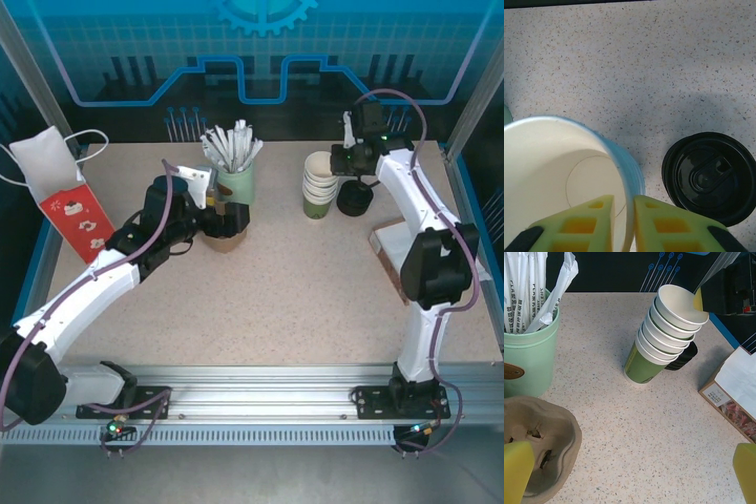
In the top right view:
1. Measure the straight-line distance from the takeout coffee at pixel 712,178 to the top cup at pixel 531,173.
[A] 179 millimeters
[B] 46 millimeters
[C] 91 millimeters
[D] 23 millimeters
[A]
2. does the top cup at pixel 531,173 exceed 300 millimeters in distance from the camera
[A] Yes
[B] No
[B]
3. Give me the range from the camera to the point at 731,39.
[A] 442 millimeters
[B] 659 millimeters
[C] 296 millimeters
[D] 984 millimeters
[C]
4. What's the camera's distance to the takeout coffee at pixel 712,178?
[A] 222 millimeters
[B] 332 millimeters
[A]
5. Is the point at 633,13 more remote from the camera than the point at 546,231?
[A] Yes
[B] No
[A]
